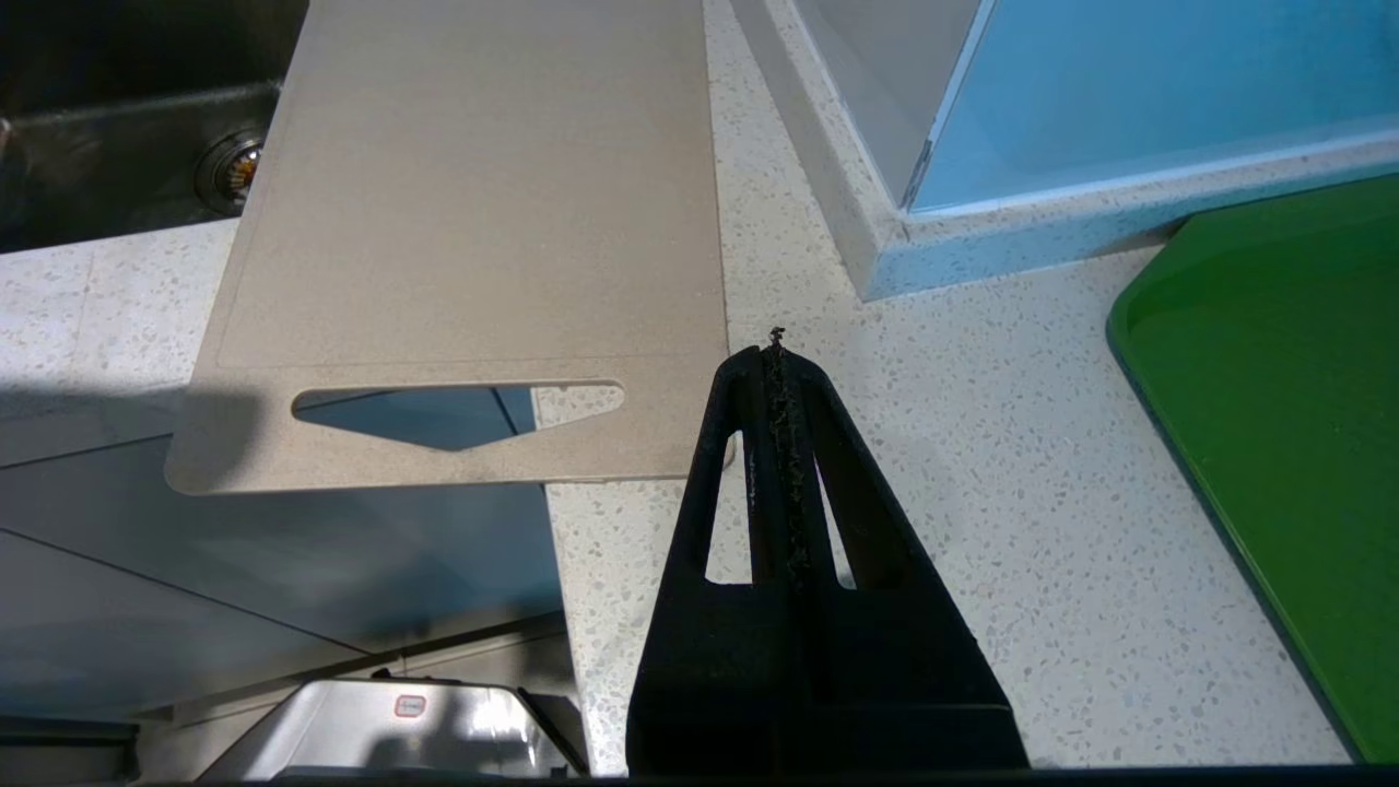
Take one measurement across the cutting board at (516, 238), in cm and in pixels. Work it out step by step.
True size ≈ 25.0 cm
Endpoints: (233, 248), (717, 231)
Size in the image = √((717 − 233)² + (248 − 231)²) = 484 px
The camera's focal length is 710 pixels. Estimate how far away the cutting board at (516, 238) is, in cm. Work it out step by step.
Depth = focal length × true size / size in the image = 710 × 25.0 / 484 = 36.7 cm
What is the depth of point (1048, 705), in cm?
27.4
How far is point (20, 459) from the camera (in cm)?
34.3
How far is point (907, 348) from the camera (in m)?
0.350
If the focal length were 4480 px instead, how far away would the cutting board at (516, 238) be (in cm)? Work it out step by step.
Depth = focal length × true size / size in the image = 4480 × 25.0 / 484 = 231.4 cm
